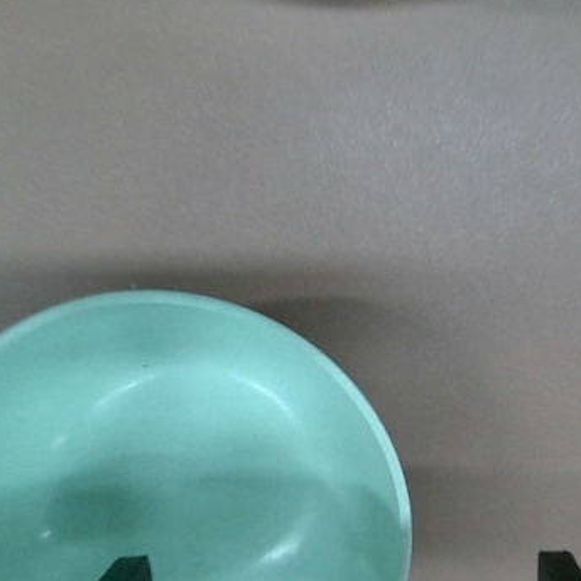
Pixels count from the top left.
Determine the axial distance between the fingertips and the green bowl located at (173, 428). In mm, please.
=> 47
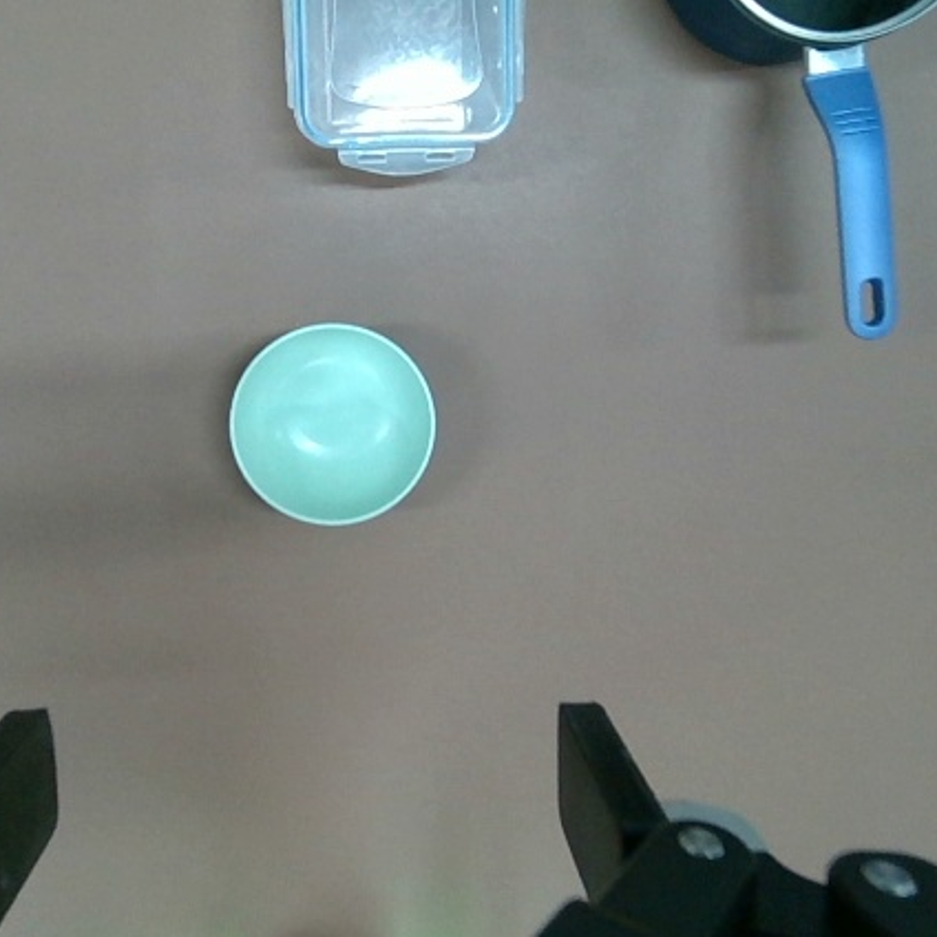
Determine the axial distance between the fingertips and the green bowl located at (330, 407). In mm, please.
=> 434
